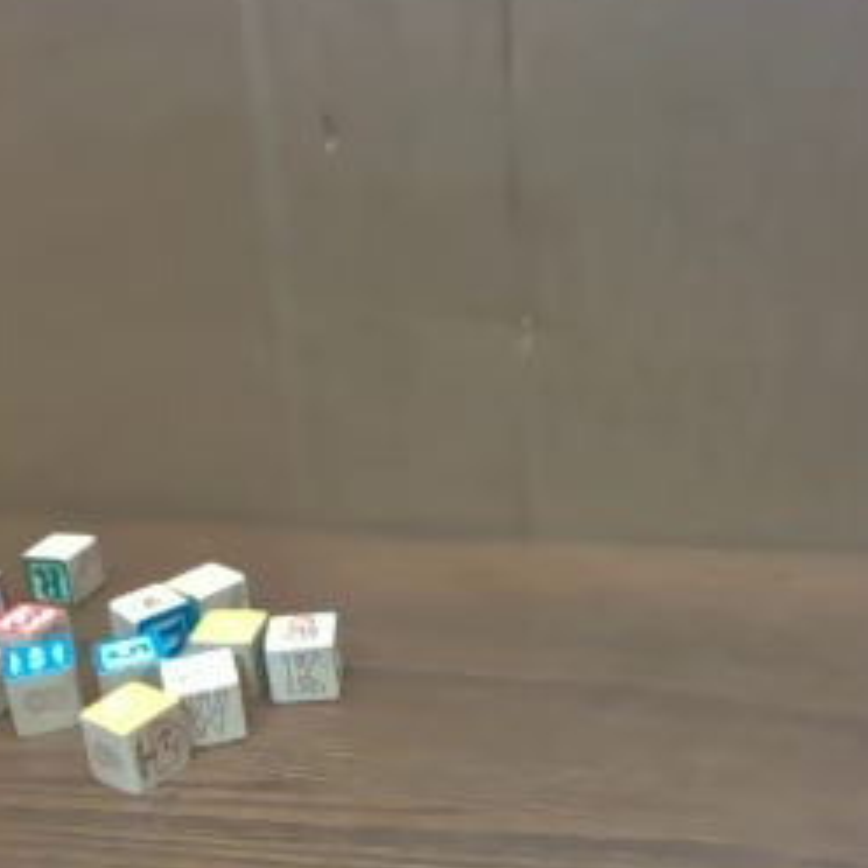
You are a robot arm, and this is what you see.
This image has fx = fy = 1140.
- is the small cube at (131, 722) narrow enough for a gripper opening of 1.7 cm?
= no
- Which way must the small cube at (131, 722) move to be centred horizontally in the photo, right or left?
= right
